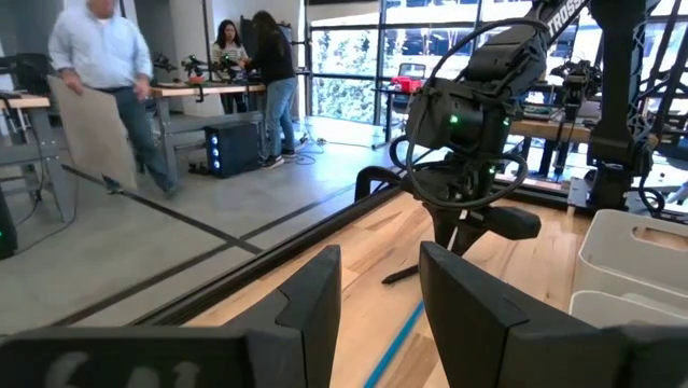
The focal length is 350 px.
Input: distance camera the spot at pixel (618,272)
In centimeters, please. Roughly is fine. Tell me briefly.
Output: From where the picture was taken, the spot at pixel (618,272) is about 44 cm away.
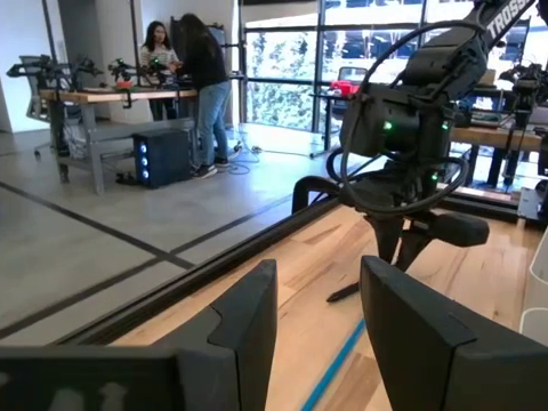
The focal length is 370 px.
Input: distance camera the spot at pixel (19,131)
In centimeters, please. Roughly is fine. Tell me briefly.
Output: From where the picture was taken, the spot at pixel (19,131) is about 539 cm away.
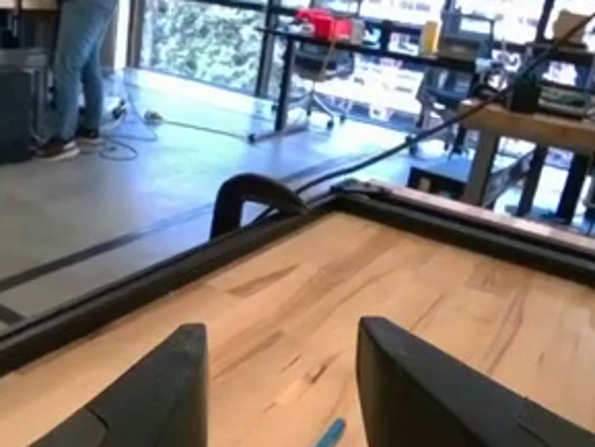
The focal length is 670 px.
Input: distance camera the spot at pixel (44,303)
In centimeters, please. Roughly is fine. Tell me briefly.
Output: From where the picture was taken, the spot at pixel (44,303) is about 222 cm away.
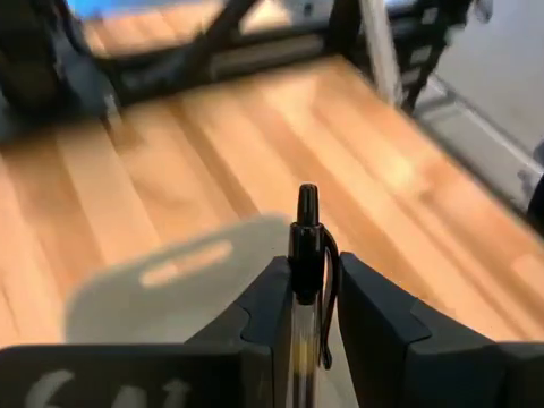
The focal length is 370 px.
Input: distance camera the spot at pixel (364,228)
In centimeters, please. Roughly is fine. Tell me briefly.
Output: From where the picture was taken, the spot at pixel (364,228) is about 34 cm away.
